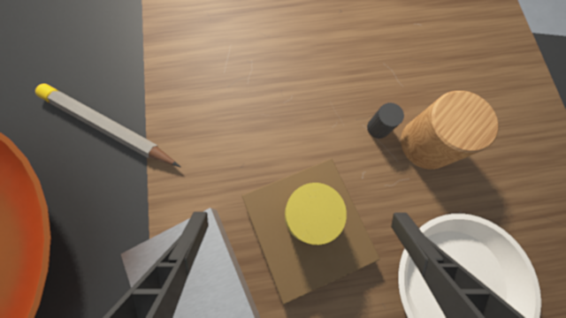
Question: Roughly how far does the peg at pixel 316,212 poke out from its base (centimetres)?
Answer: 2.8

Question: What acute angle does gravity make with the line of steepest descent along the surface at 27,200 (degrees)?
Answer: 54

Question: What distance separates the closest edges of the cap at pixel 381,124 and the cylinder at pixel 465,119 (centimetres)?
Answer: 0.8

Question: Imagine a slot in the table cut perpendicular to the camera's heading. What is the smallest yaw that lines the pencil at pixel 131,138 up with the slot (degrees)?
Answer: 28

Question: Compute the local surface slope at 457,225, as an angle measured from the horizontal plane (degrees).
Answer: 57

